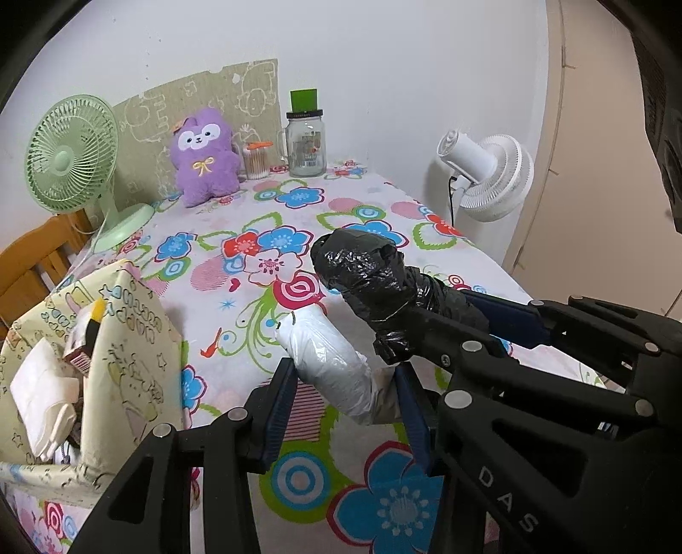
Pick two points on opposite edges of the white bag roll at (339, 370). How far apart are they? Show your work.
Real size: about 2.5 cm
Edge pixels: (320, 393), (356, 351)
Apparent size = sqrt((356 - 320)^2 + (393 - 351)^2) = 55 px
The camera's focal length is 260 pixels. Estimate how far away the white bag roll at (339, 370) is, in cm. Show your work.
Distance from the camera = focal length * real size / apparent size = 260 * 2.5 / 55 = 11.8 cm
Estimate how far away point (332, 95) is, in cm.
50.2
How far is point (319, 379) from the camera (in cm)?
11.0
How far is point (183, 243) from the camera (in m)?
0.33
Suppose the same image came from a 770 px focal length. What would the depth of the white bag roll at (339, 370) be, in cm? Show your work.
Distance from the camera = focal length * real size / apparent size = 770 * 2.5 / 55 = 35.0 cm
